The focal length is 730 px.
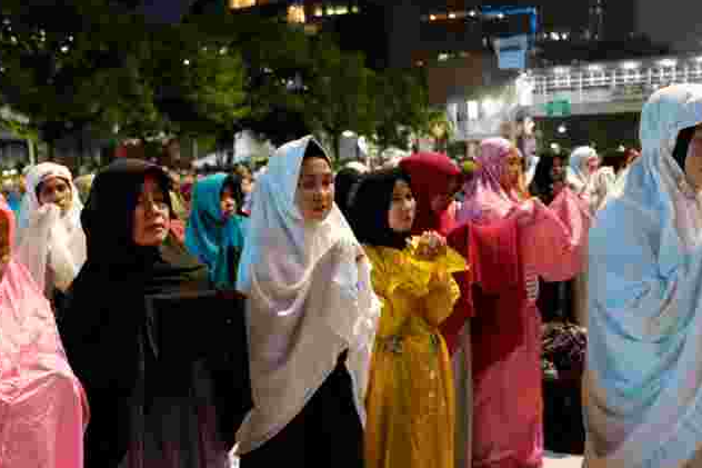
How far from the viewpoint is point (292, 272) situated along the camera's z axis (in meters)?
2.60

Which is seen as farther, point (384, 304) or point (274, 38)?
point (274, 38)

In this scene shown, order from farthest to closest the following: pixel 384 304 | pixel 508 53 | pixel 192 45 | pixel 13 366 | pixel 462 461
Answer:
pixel 508 53 > pixel 192 45 > pixel 462 461 > pixel 384 304 > pixel 13 366

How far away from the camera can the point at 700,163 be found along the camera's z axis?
2503mm

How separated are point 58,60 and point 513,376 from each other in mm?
14639

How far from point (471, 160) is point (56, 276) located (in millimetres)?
5651

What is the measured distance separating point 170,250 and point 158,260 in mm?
102

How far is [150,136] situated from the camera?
18.8 meters

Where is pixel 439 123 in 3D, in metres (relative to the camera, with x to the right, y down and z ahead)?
(3.65, -4.57, 31.14)

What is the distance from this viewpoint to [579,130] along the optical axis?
145 feet

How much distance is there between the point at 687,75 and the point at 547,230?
32852mm

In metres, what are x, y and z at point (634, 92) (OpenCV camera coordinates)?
(12.35, -6.13, 33.17)

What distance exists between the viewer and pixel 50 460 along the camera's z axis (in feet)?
5.93

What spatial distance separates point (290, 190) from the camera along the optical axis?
2.63m

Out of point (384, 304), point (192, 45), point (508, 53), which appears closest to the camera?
point (384, 304)

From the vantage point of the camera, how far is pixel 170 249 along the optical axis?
2.39 meters

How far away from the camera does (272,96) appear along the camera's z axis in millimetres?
23410

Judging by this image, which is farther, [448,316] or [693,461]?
[448,316]

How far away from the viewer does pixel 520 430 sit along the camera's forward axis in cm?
424

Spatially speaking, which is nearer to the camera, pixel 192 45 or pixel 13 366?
pixel 13 366

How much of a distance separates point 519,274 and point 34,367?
9.31 ft

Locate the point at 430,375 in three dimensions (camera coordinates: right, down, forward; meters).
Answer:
(0.33, 0.59, 3.08)

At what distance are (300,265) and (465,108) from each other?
40.6 metres
